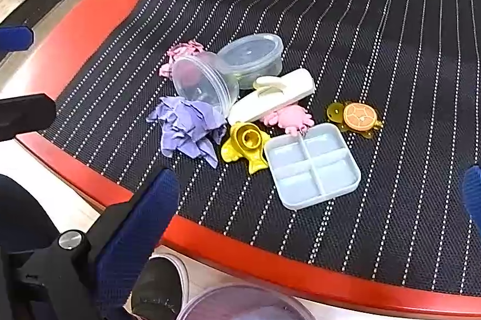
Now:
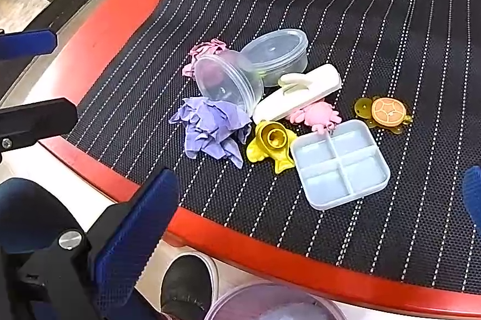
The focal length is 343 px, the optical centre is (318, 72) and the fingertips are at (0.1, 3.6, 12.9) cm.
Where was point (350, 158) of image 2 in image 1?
[322, 160]
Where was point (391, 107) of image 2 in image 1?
[363, 112]
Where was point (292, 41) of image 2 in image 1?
[268, 45]
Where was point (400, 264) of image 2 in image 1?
[370, 263]
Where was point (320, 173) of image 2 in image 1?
[293, 174]
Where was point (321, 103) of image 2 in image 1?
[295, 106]
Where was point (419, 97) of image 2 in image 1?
[389, 104]
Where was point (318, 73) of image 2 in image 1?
[292, 77]
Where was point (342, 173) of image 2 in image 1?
[315, 174]
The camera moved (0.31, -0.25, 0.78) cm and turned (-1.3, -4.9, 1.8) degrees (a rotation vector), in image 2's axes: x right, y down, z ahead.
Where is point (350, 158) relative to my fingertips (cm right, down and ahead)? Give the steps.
In image 1: (322, 160)
Lens distortion: small
Without the rotation = (322, 160) rotated by (1.3, 4.9, -1.8) degrees = (354, 152)
Disparity in y = 152 - 158 = -6 px, too small to triangulate
Estimated depth ~ 22.8 cm
Right of the camera ~ 2.2 cm
Down from the camera ~ 5.9 cm
Offset = (right, down, depth) - fingertips = (2.2, 5.9, 22.8) - (0.1, 3.6, 12.9) = (2.1, 2.3, 9.9) cm
Between the fingers? no
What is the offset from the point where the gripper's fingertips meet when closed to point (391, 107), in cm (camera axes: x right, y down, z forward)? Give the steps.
In image 1: (363, 112)
Lens distortion: small
Without the rotation = (363, 112) rotated by (1.3, 4.9, -1.8) degrees = (394, 103)
Disparity in y = 103 - 107 = -4 px, too small to triangulate
Estimated depth ~ 25.0 cm
Right of the camera ~ 5.5 cm
Down from the camera ~ 2.6 cm
Offset = (right, down, depth) - fingertips = (5.5, 2.6, 25.0) - (0.1, 3.6, 12.9) = (5.4, -1.0, 12.1) cm
Between the fingers? no
